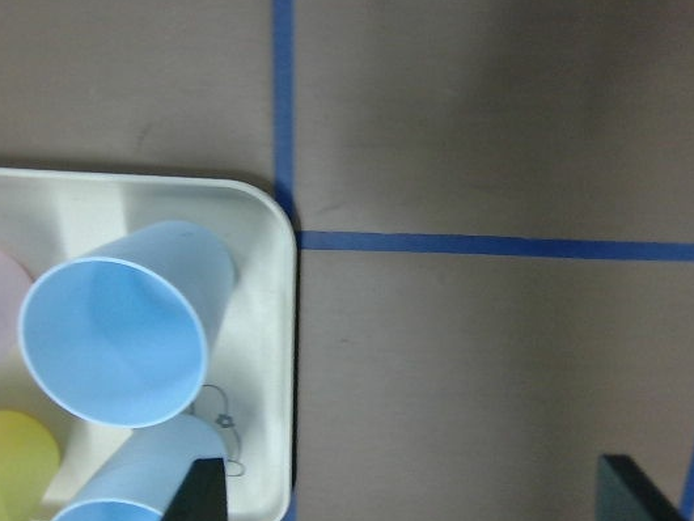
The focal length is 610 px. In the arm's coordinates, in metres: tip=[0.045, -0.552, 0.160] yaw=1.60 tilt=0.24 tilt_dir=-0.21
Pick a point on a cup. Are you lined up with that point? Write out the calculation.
Cup: at (121, 322)
Going straight down, the gripper lands at: (408, 254)
Error right in the picture ≈ -0.136 m
Error up in the picture ≈ -0.020 m
Picture right, in the arm's axes = (cos(yaw), sin(yaw)) = (cos(1.60), sin(1.60)) = (-0.029, 1.000)
Picture up, in the arm's axes = (-sin(yaw), cos(yaw)) = (-1.000, -0.029)
Move = error right × picture right + error up × picture up = -0.136 × (-0.029, 1.000) + (-0.020) × (-1.000, -0.029) = (0.024, -0.135) m
New position = tip + move = (0.045, -0.552) + (0.024, -0.135) = (0.069, -0.687) m
Length of the move = √(0.024² + (-0.135)²) = 0.137 m
Lined up (within 0.02 m)? 0.137 ≥ 0.02, so no
